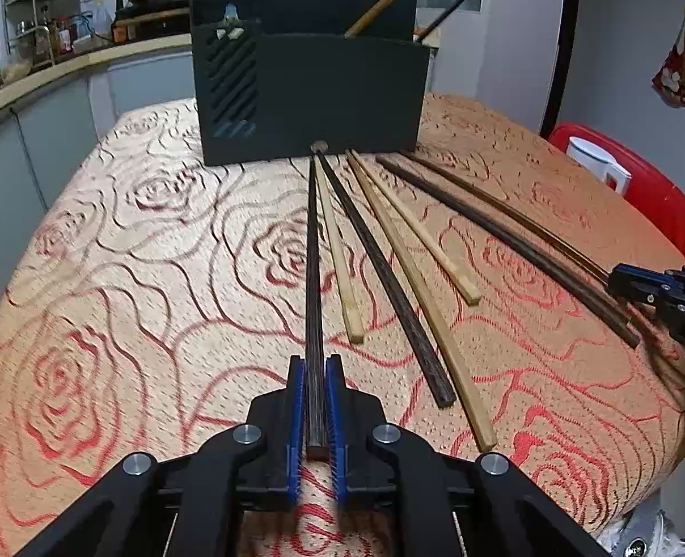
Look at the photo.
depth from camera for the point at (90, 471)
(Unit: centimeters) About 9.3 cm from the camera.
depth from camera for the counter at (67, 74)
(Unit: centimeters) About 62.6 cm from the camera.
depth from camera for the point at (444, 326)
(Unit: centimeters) About 16.1 cm from the camera.
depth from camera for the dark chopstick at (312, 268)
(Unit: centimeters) About 19.0 cm from the camera.
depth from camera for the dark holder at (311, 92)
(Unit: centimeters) About 26.3 cm from the camera.
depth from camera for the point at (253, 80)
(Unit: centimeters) About 24.2 cm from the camera.
